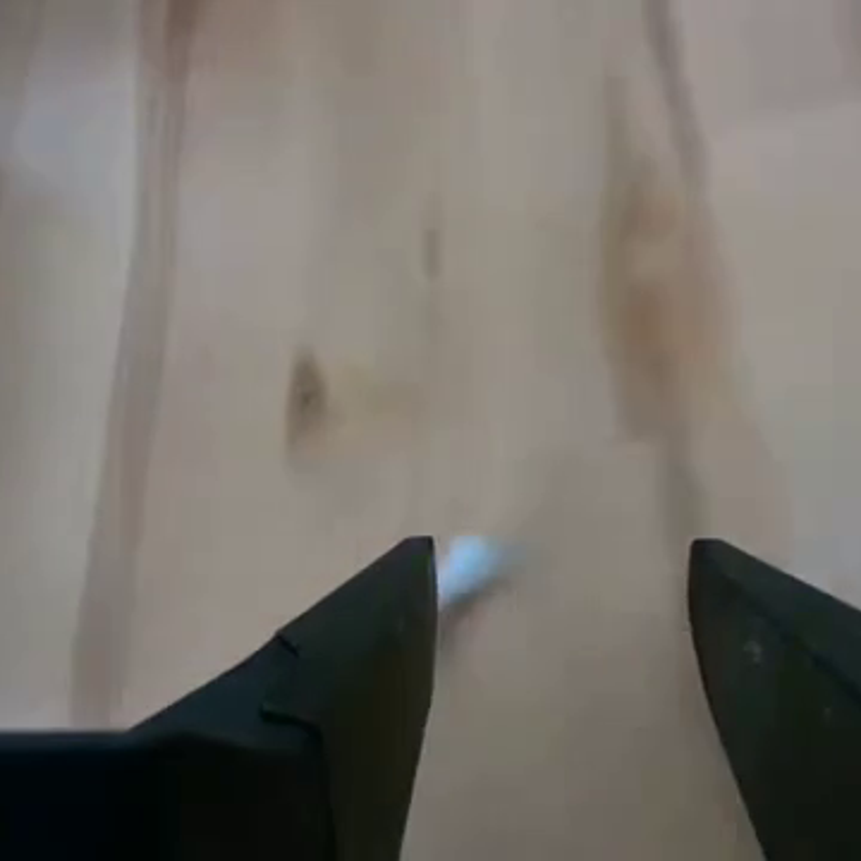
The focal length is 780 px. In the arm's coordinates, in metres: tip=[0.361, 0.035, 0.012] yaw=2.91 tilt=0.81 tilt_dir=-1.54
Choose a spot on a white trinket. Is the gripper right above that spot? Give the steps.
White trinket: at (467, 568)
Where the gripper would land: (588, 602)
Gap right in the image ~ -0.021 m
Gap up in the image ~ 0.007 m
Image right, in the arm's axes = (cos(yaw), sin(yaw)) = (cos(2.91), sin(2.91)) = (-0.973, 0.230)
Image up, in the arm's axes = (-sin(yaw), cos(yaw)) = (-0.230, -0.973)
Move = gap right * image right + gap up * image up = -0.021 * (-0.973, 0.230) + 0.007 * (-0.230, -0.973) = (0.019, -0.012) m
Goal = tip + move = (0.361, 0.035) + (0.019, -0.012) = (0.380, 0.023) m
Distance to move = sqrt(0.019**2 + (-0.012)**2) = 0.022 m
Lined up (within 0.02 m)? 0.022 >= 0.02, so no
